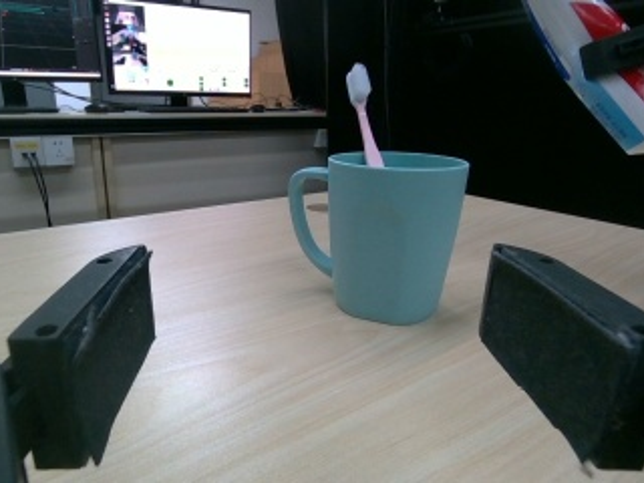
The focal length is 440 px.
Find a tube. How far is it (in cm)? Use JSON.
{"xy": [632, 101], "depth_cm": 28.4}
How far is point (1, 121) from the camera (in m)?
1.061
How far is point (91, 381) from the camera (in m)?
0.070
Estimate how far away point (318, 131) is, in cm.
188.2
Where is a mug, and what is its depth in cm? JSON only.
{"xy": [397, 202], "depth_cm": 24.8}
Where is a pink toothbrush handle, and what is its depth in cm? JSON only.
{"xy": [373, 155], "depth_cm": 31.2}
